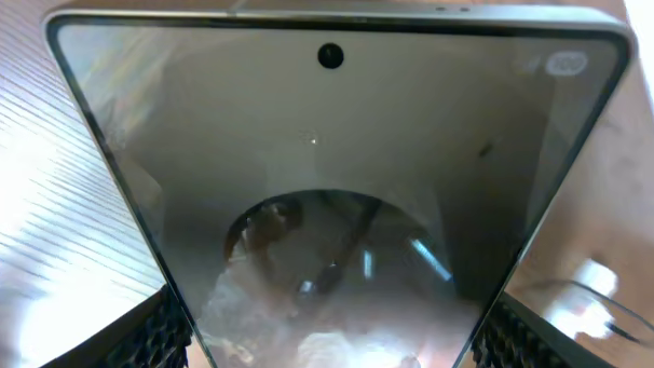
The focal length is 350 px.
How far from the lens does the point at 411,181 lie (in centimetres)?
6.5

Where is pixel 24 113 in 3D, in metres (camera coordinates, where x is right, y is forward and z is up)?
(-0.176, 0.205, 0.041)

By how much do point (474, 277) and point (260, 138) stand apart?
0.058m

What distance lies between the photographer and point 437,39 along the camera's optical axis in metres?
0.050

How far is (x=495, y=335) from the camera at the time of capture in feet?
0.285

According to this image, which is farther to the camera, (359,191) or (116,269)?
(116,269)

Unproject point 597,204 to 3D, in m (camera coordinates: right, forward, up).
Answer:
(0.413, 0.520, -0.031)

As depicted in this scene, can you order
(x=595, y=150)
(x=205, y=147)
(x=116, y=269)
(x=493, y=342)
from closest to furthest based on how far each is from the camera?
(x=205, y=147), (x=493, y=342), (x=116, y=269), (x=595, y=150)

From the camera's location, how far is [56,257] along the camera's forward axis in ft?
0.784

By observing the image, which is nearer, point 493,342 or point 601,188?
point 493,342

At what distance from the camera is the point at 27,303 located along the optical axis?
242 mm

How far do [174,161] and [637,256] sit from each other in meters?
0.879

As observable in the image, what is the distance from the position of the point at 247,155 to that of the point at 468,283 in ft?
0.192

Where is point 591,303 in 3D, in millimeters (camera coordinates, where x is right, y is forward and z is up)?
(438, 564, -198)

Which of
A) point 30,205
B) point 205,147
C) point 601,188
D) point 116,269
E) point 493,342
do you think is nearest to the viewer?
point 205,147

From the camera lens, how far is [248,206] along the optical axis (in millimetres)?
71

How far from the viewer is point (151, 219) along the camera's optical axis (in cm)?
7.5

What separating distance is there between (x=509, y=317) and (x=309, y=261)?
4.9 cm

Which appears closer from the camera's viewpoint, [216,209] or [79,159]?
[216,209]

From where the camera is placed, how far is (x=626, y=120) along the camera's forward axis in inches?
18.54

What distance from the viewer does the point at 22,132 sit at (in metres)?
0.208

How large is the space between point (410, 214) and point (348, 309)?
0.036 m
